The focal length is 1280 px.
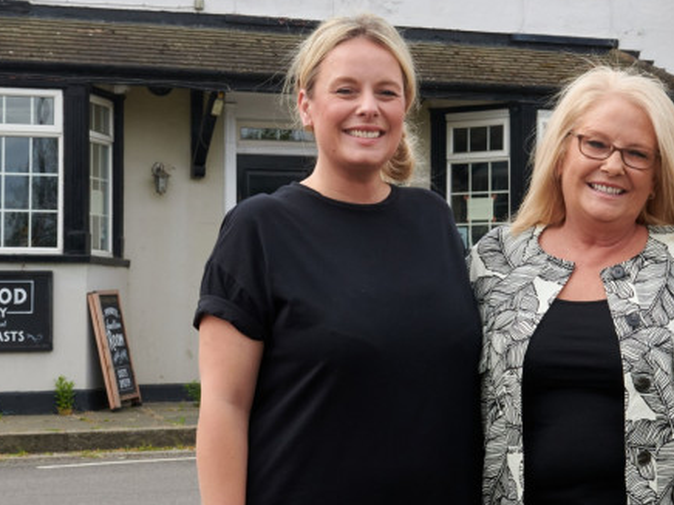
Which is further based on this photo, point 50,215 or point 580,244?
point 50,215

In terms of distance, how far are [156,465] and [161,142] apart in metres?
5.07

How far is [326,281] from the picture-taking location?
7.77ft

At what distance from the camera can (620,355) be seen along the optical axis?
7.97 ft

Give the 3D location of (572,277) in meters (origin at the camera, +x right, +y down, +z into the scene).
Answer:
(0.48, 0.05, 2.58)

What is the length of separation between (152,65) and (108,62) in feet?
1.41

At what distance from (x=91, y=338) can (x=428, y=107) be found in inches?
189

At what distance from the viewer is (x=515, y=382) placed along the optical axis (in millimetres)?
2459

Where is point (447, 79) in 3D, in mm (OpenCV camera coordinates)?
(1208, -1890, 13995)

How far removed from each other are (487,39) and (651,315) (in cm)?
1292

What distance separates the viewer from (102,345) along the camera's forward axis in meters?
13.1

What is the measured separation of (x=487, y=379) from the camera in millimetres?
2509

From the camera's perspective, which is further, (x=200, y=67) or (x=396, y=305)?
(x=200, y=67)

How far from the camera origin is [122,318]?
13610mm

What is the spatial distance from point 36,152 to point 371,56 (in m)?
11.2

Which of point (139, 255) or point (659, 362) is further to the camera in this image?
point (139, 255)

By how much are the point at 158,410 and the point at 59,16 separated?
4.32 m

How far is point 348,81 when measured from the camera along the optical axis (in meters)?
2.51

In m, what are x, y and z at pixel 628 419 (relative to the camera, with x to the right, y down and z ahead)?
(0.56, 0.32, 2.40)

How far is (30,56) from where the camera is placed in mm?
12987

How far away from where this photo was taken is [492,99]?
47.0ft
